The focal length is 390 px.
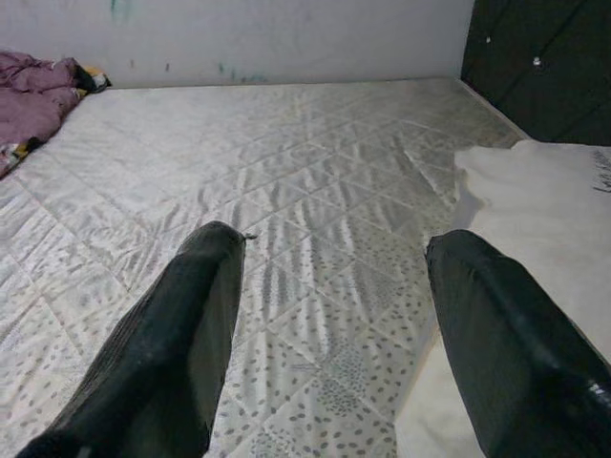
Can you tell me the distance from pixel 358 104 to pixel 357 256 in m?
0.692

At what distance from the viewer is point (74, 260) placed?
660 mm

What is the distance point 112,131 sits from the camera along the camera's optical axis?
1087 mm

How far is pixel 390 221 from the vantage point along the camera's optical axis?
2.389 feet

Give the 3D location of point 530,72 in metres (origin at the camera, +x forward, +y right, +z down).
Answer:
(0.970, 0.567, -0.386)

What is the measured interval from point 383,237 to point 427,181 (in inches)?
8.79

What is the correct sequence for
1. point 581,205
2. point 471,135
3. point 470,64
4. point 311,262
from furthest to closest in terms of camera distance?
point 470,64 > point 471,135 > point 311,262 > point 581,205

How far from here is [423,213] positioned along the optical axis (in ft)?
2.461

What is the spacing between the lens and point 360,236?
2.280 ft

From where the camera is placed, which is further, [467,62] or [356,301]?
[467,62]

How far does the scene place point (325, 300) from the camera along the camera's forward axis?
1.894 feet

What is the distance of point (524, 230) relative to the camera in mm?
471

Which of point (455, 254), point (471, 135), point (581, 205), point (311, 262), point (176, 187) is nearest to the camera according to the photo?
point (455, 254)

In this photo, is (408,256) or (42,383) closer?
(42,383)

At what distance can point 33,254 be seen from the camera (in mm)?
678

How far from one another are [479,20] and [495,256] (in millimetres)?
1385

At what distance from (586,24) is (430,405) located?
85.1cm

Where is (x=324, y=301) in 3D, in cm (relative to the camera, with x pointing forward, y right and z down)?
(57.5, 2.9, 11.0)

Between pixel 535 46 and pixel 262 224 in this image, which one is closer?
pixel 262 224

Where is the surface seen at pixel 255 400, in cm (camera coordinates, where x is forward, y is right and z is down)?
(45.5, -5.8, 20.4)

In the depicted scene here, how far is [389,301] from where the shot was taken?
0.575m

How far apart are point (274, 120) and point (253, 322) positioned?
2.343ft

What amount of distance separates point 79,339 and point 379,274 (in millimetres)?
442
